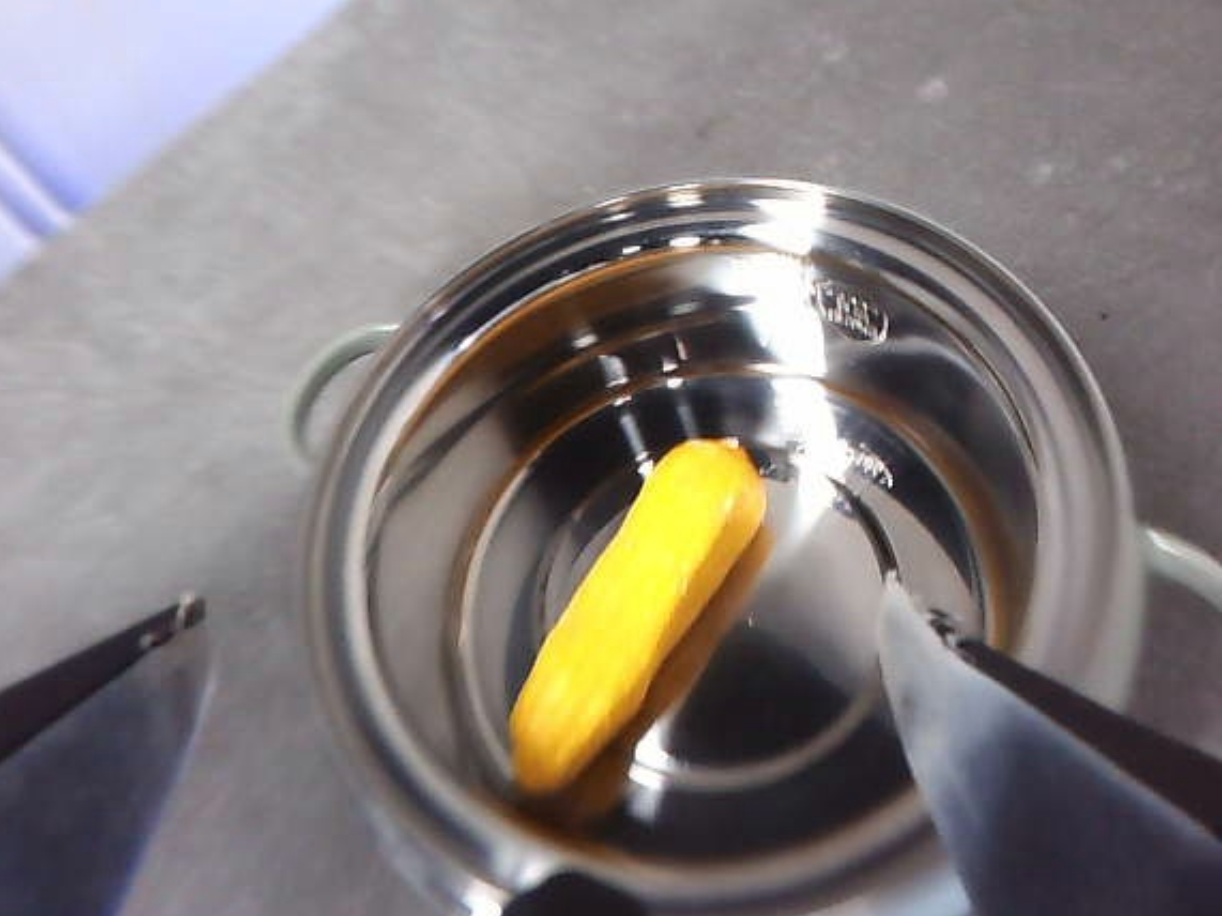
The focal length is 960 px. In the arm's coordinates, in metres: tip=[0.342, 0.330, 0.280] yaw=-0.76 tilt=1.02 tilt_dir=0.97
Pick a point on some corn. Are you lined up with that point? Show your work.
Corn: pixel (636, 608)
Going straight down, the gripper lands at: (679, 848)
Error right in the picture ≈ -0.012 m
Error up in the picture ≈ 0.081 m
Picture right, in the arm's axes = (cos(yaw), sin(yaw)) = (cos(-0.76), sin(-0.76)) = (0.725, -0.689)
Picture up, in the arm's axes = (-sin(yaw), cos(yaw)) = (0.689, 0.725)
Move = error right * picture right + error up * picture up = -0.012 * (0.725, -0.689) + 0.081 * (0.689, 0.725) = (0.047, 0.067) m
Goal = tip + move = (0.342, 0.330) + (0.047, 0.067) = (0.389, 0.397) m
Length of the move = sqrt(0.047^2 + 0.067^2) = 0.082 m
Lined up (within 0.02 m)? 0.082 >= 0.02, so no
